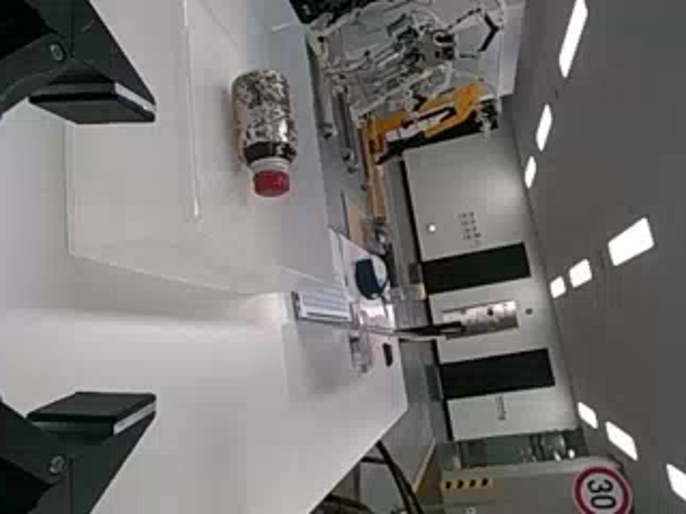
Would you say the bottle at x=264, y=118 sits under 2.7 feet away from the camera? (yes/no) -> Yes
is the spot at x=281, y=127 further away than 3 feet from cam
(yes/no) -> No
How far away does the spot at x=464, y=228 sit from the point where this was shot? Measure in feet. Use a full sentence. -> The estimated depth of the spot at x=464, y=228 from the camera is 22.5 feet.
Which is more close to camera, the spot at x=446, y=206 or the spot at x=95, y=131? Use a full sentence. -> Of the two, the spot at x=446, y=206 and the spot at x=95, y=131, the one nearest the camera is the spot at x=95, y=131.
Range to the spot at x=442, y=208? Measure in feet. Tell me briefly. -> The spot at x=442, y=208 is at a depth of 22.8 feet.
Please determine how far apart the spot at x=446, y=206 and the bottle at x=264, y=118 are. Measure in feet. Use a full sentence. -> The segment joining the spot at x=446, y=206 and the bottle at x=264, y=118 has a length of 22.0 feet.
